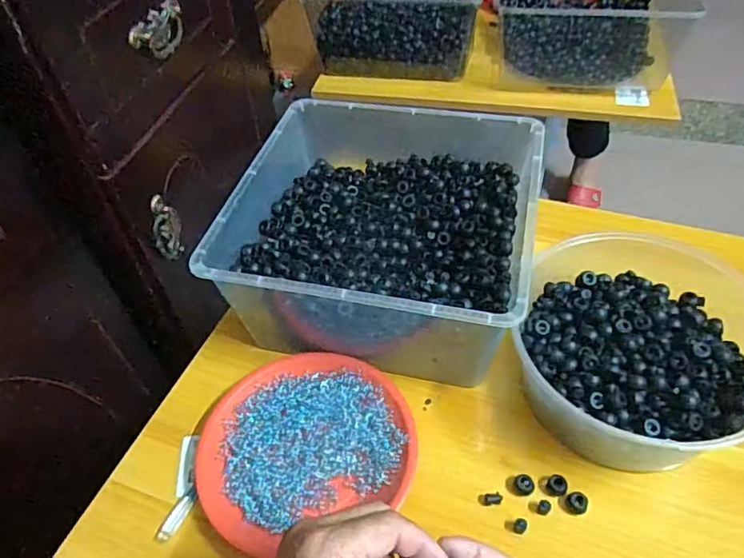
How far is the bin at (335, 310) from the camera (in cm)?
61.2
